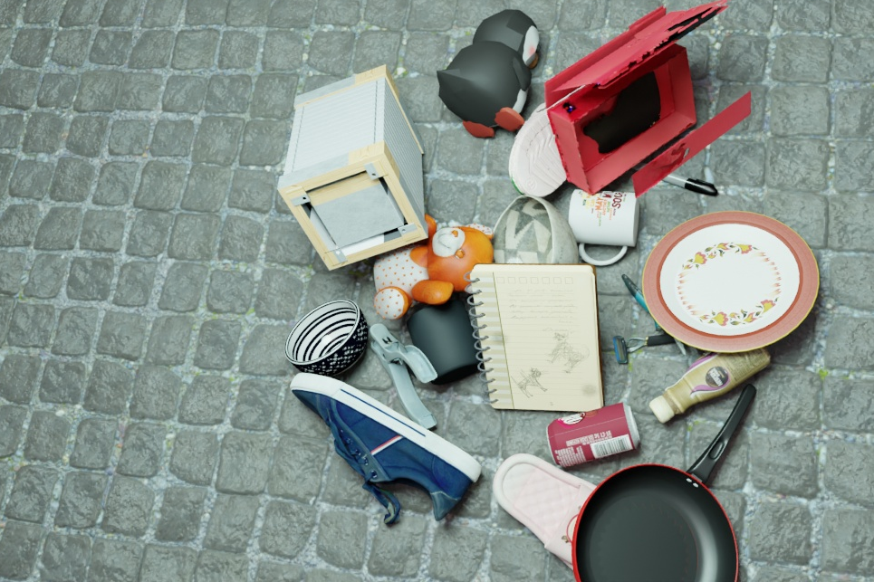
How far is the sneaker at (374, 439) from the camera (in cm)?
112.2
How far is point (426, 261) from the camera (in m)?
1.093
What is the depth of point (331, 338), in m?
1.153
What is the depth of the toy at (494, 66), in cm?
123.8
